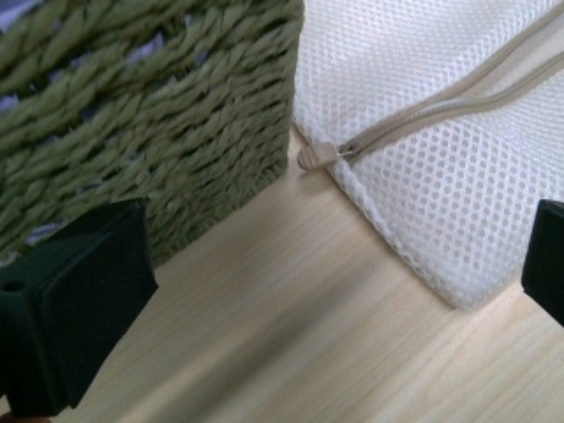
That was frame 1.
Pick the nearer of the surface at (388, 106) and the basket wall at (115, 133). the basket wall at (115, 133)
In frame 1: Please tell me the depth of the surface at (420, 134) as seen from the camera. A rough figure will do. roughly 17 centimetres
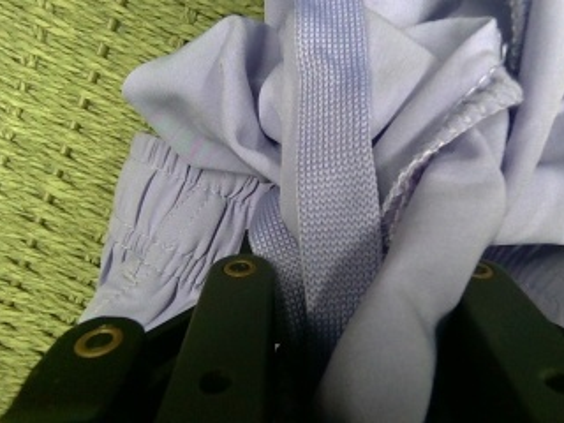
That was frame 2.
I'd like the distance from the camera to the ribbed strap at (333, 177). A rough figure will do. roughly 8 centimetres
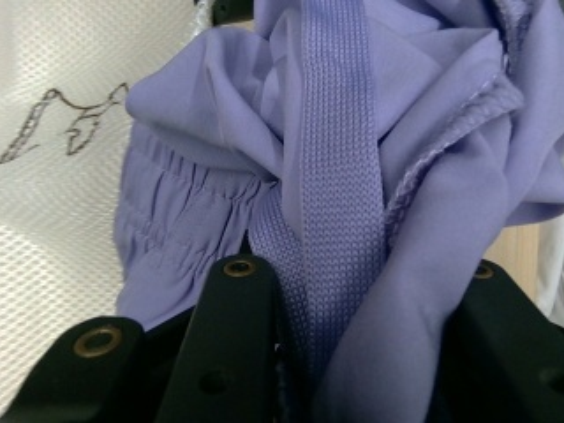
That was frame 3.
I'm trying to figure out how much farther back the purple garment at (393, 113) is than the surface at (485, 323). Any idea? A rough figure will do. roughly 2 centimetres
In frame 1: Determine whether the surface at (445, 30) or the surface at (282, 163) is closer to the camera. the surface at (282, 163)
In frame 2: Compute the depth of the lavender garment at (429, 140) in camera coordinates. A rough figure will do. roughly 8 centimetres
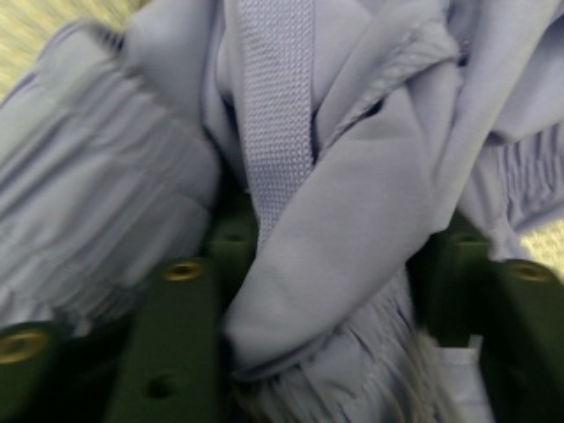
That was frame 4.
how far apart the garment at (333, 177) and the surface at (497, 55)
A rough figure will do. roughly 4 centimetres
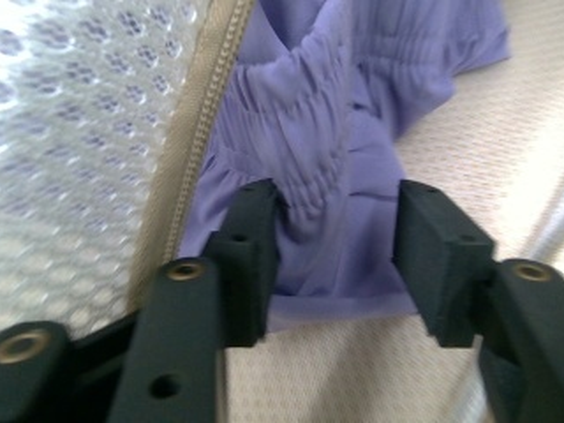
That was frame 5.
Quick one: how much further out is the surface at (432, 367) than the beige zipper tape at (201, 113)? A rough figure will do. roughly 4 centimetres
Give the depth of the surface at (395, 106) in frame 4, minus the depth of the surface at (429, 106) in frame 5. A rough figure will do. -7 centimetres
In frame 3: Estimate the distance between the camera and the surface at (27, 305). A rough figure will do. roughly 20 centimetres
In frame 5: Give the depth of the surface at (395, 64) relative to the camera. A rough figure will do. roughly 14 centimetres
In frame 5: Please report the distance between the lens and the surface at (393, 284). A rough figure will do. roughly 12 centimetres
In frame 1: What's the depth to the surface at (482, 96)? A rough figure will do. roughly 18 centimetres
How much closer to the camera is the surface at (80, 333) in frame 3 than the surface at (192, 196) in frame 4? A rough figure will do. 3 centimetres
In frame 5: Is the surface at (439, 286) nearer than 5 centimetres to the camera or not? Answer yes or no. no
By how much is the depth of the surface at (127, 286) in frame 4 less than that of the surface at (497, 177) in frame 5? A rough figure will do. 5 centimetres
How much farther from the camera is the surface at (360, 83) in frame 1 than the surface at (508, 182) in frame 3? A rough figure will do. 11 centimetres
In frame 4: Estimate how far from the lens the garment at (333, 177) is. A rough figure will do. roughly 7 centimetres
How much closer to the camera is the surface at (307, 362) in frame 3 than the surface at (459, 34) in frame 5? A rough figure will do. 6 centimetres
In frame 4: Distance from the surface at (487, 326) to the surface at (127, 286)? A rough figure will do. roughly 7 centimetres
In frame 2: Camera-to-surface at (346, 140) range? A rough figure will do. roughly 8 centimetres
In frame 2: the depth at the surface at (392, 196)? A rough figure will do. roughly 8 centimetres
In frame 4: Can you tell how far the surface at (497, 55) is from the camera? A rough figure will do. roughly 7 centimetres
